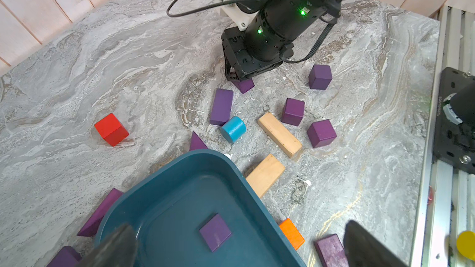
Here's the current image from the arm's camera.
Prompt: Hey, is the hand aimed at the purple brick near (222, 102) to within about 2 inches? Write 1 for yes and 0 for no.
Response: 0

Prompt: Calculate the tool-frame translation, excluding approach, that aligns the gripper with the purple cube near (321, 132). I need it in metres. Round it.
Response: right 0.12 metres, then down 0.08 metres

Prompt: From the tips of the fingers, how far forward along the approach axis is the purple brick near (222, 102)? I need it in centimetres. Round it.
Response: 26 centimetres

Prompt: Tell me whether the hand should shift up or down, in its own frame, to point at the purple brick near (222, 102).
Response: down

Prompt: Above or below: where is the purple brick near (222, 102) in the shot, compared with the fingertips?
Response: above

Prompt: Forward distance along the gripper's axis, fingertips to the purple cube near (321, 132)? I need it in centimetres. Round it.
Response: 21 centimetres

